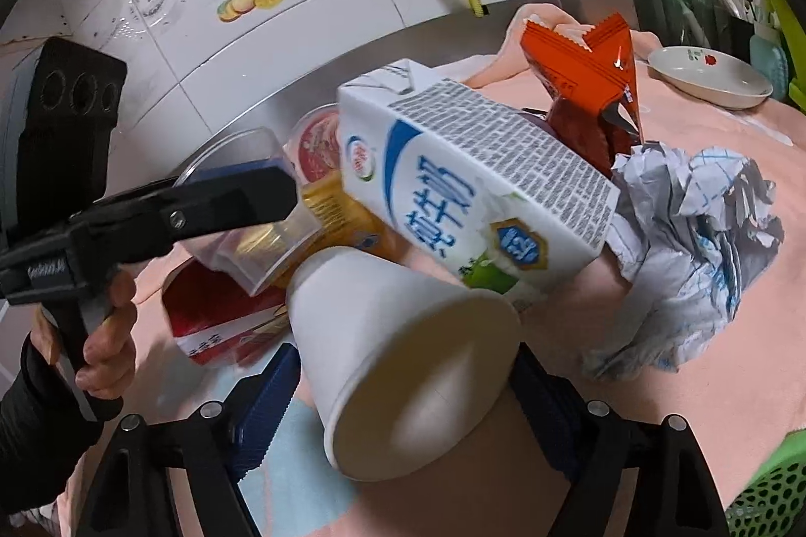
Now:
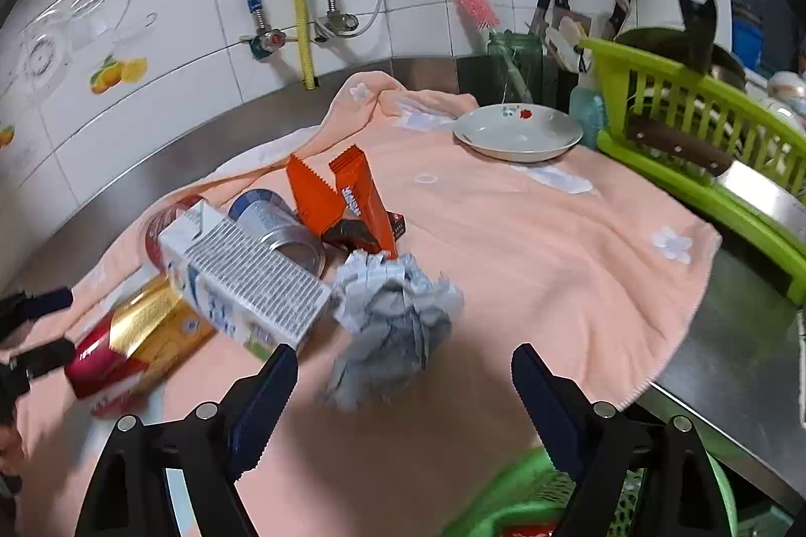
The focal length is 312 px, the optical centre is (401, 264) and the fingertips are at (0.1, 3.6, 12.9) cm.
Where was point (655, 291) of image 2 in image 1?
out of view
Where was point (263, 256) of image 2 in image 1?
[519, 127]
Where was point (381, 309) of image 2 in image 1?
[714, 217]
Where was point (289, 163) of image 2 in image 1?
[527, 35]
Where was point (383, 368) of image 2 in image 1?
[695, 308]
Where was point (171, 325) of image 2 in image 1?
[335, 239]
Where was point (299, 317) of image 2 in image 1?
[593, 217]
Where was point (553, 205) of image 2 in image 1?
[774, 152]
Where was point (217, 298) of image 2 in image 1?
[439, 183]
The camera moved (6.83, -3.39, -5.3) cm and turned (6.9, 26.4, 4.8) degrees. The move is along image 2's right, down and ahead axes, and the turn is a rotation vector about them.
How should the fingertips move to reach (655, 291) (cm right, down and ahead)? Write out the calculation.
Same point in image 1: out of view, so can't triangulate
Depth by eye ≈ 17.8 cm
Right of the camera ≈ 19.3 cm
Down from the camera ≈ 2.0 cm
From the fingertips = (right, down, depth) − fingertips = (19.3, 2.0, 17.8) − (0.1, 3.6, 12.9) = (19.2, -1.6, 4.9) cm
Is that point where the fingertips would close? no
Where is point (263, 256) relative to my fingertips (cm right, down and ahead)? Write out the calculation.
Same point in image 1: (519, 127)
Lens distortion: too large to triangulate
Depth by eye ≈ 16.6 cm
Right of the camera ≈ -7.9 cm
Down from the camera ≈ -0.5 cm
From the fingertips = (right, down, depth) − fingertips = (-7.9, -0.5, 16.6) − (0.1, 3.6, 12.9) = (-8.0, -4.1, 3.7) cm
Is that point where the fingertips would close? no
